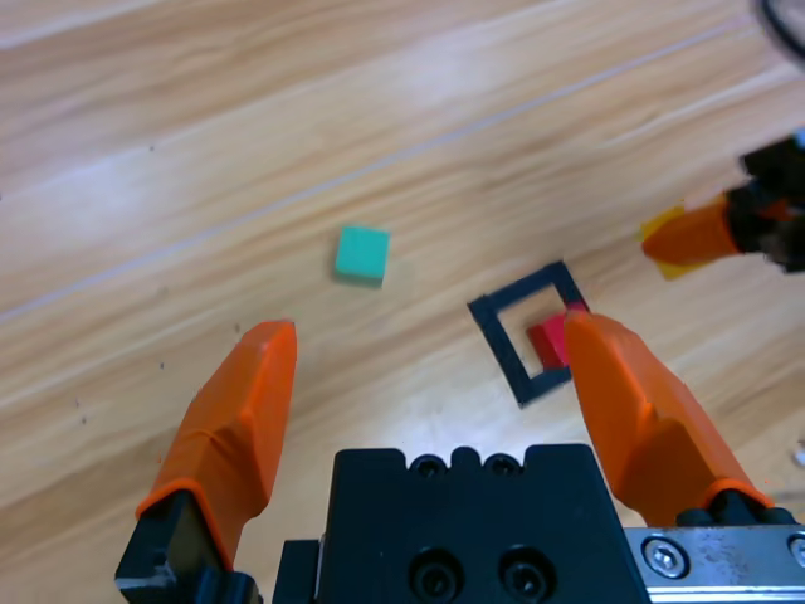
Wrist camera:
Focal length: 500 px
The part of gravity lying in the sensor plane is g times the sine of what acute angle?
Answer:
14 deg.
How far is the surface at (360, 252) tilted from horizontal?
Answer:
1 deg.
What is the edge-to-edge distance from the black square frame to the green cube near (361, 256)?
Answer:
3.3 inches.
